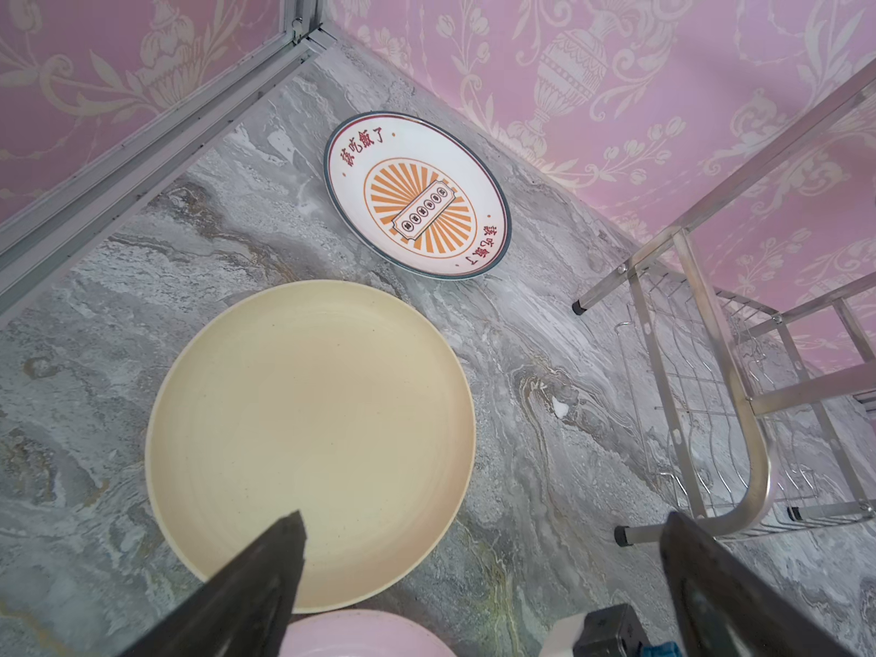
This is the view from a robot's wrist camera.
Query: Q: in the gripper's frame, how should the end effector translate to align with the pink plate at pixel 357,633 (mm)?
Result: The move is 71 millimetres to the left and 154 millimetres down.
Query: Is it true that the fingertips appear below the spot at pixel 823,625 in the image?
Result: No.
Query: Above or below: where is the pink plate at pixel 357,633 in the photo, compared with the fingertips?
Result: In the photo, the pink plate at pixel 357,633 is below the fingertips.
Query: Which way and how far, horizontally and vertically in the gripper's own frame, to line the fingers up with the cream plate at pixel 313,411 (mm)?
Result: To line the gripper up with the cream plate at pixel 313,411 in its own frame, it should move 120 millimetres to the left and 82 millimetres down.
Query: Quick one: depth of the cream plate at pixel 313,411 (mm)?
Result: It's 261 millimetres away.
